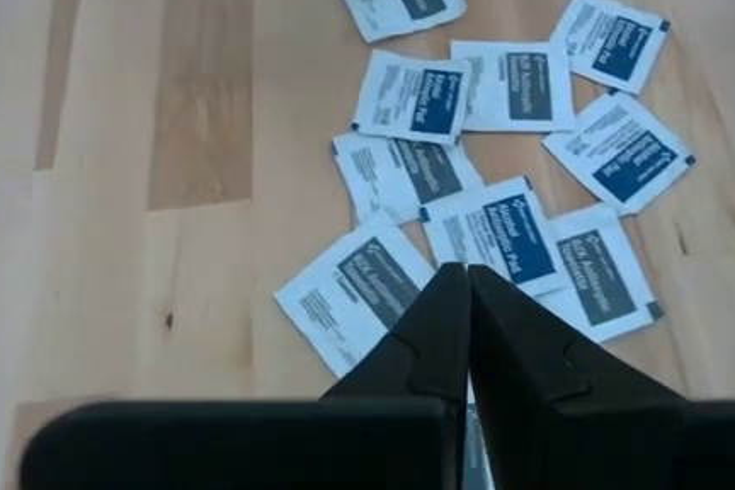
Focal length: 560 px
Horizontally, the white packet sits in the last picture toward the right.
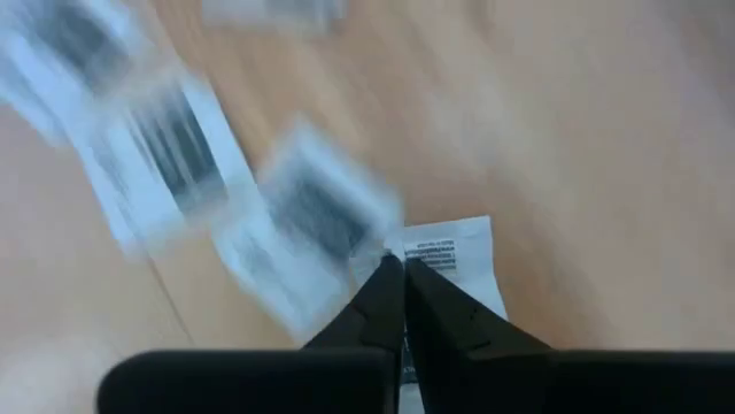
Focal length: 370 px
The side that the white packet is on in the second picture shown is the left.
